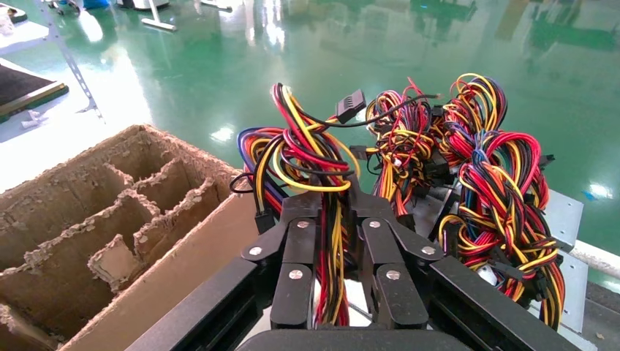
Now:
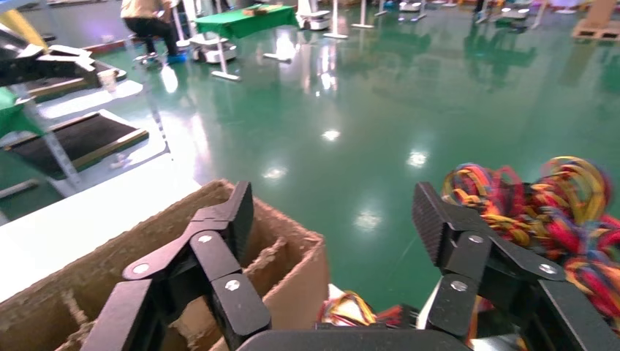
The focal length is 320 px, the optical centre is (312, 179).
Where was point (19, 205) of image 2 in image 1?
out of view
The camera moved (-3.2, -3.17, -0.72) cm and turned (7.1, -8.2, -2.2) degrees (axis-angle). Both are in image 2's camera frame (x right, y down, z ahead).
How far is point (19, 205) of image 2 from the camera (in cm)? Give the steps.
In image 1: out of view, so can't triangulate
Depth ≈ 189.5 cm
